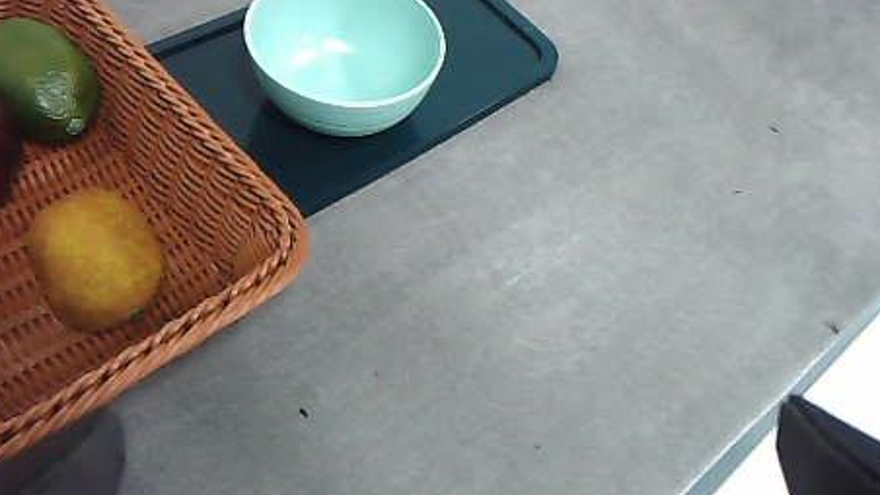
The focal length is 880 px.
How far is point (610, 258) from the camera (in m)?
0.539
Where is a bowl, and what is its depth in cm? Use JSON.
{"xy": [347, 47], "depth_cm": 59.6}
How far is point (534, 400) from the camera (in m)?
0.474
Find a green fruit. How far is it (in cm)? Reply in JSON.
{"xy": [26, 61], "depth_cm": 47.3}
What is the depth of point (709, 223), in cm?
56.9
